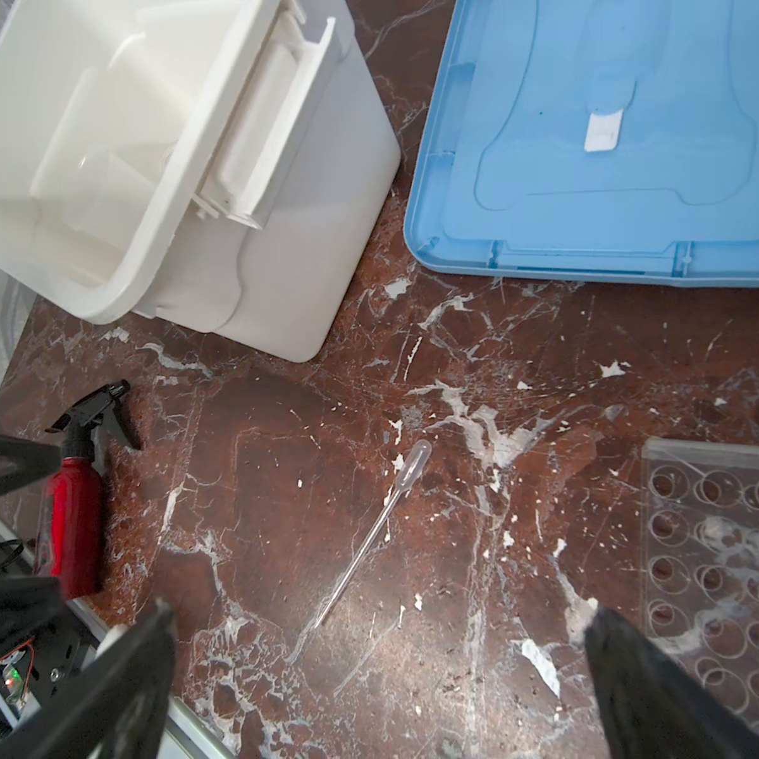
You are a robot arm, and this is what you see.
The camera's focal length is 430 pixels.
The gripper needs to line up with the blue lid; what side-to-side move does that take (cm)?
Right 17.3 centimetres.

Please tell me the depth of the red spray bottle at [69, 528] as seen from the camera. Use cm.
38.6 centimetres.

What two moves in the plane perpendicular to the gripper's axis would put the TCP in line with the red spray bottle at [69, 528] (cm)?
Left 27.3 centimetres, then down 19.6 centimetres.

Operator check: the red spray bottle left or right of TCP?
Left.

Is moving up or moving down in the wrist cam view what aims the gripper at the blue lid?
Up.

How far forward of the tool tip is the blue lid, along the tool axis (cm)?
23.3 centimetres.

